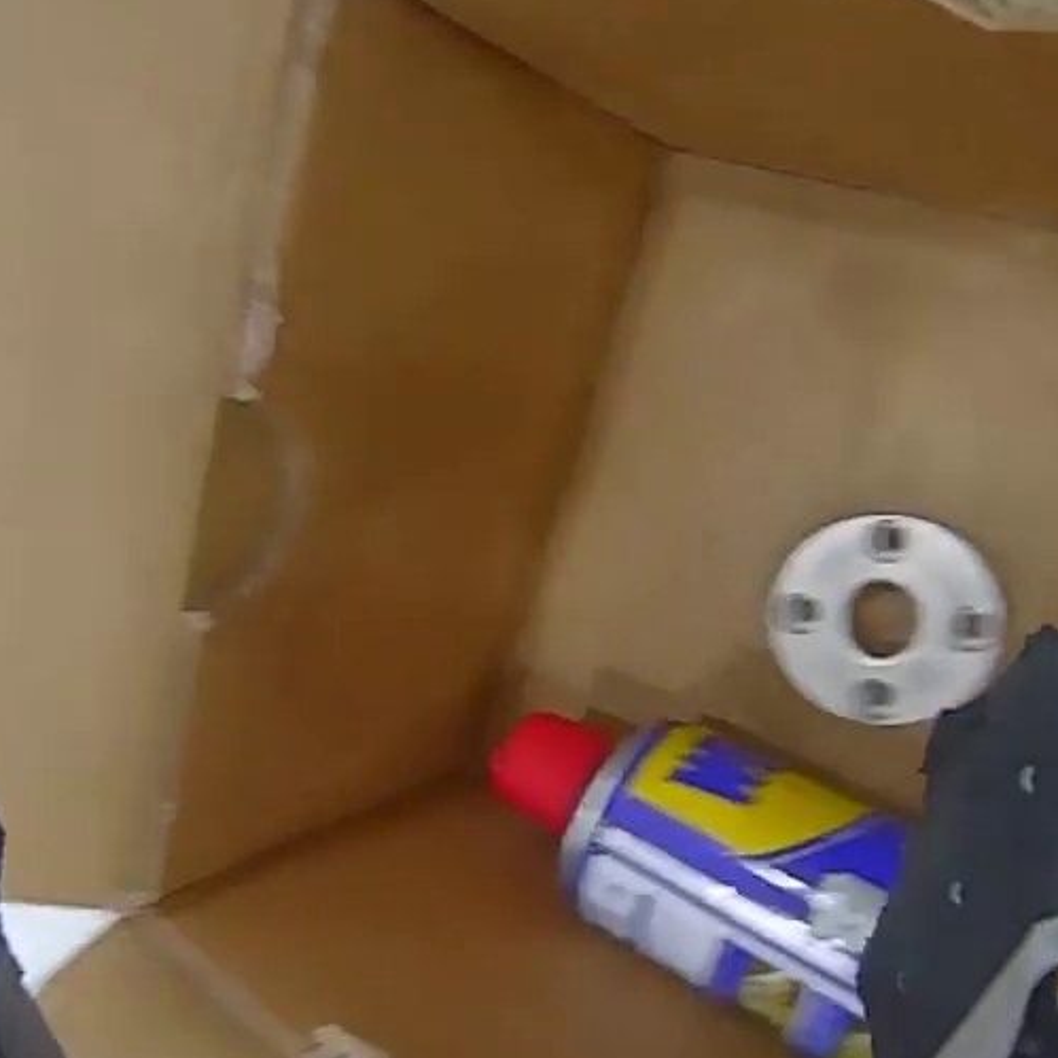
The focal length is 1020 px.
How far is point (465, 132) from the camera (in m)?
0.228
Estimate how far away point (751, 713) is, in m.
0.311
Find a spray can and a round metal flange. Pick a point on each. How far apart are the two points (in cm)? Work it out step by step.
Spray can: pixel (711, 855), depth ~ 25.9 cm
Round metal flange: pixel (955, 645), depth ~ 25.5 cm
Difference across the image ~ 8.3 cm
Depth difference = 25.9 - 25.5 = 0.4 cm
Total distance = sqrt(difference across the image**2 + depth difference**2) = sqrt(8.3**2 + 0.4**2) = 8.3 cm
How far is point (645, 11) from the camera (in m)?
0.177
